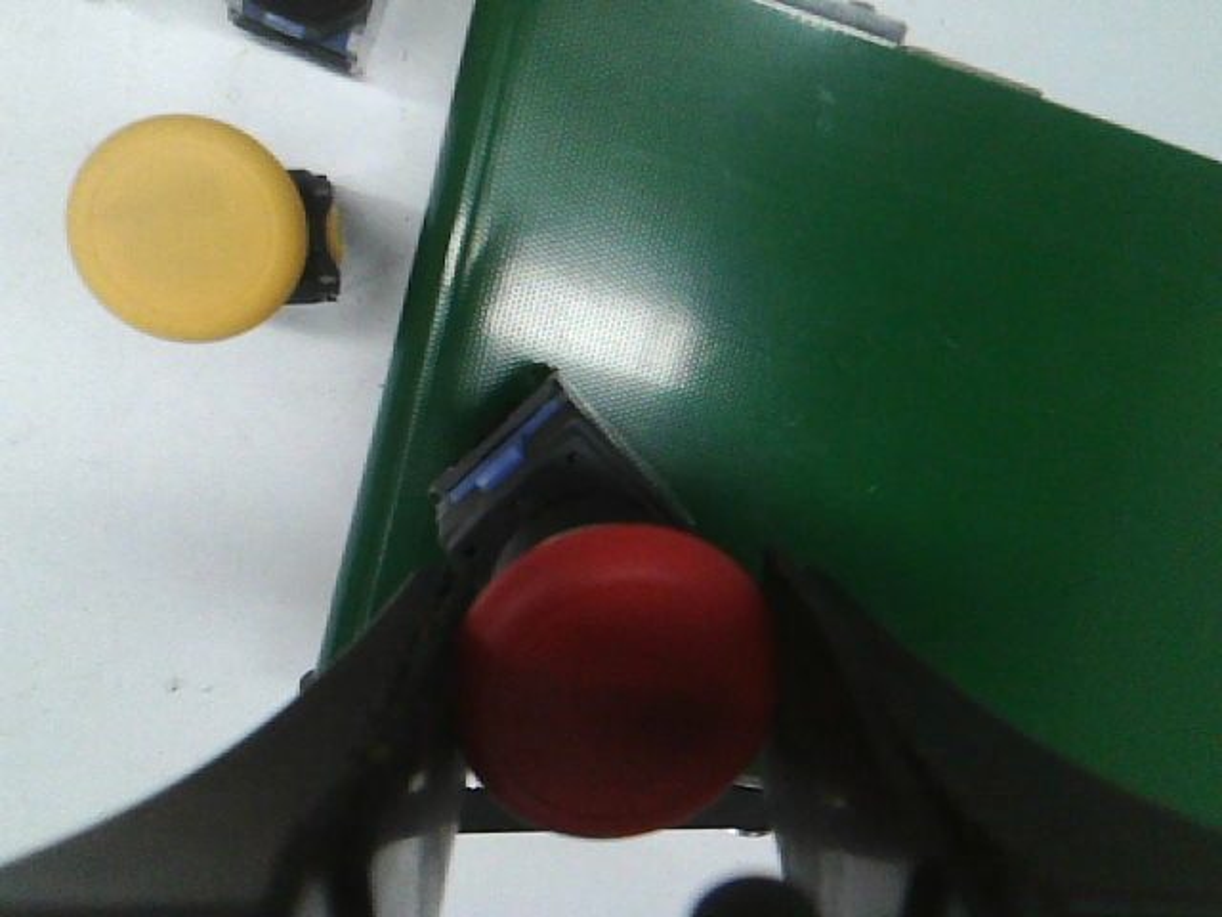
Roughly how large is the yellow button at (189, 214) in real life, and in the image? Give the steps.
True span ≈ 3.8 cm
Endpoints: (189, 115), (189, 339)
Apparent span = 339 - 115 = 224 px
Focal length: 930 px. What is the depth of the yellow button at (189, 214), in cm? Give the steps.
Distance from the camera = focal length × true span / apparent span = 930 × 3.8 / 224 = 15.8 cm
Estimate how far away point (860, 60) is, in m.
0.180
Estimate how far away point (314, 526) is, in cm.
24.3
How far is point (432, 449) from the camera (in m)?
0.177
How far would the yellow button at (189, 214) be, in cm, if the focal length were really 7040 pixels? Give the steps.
Distance from the camera = focal length × true span / apparent span = 7040 × 3.8 / 224 = 119.4 cm
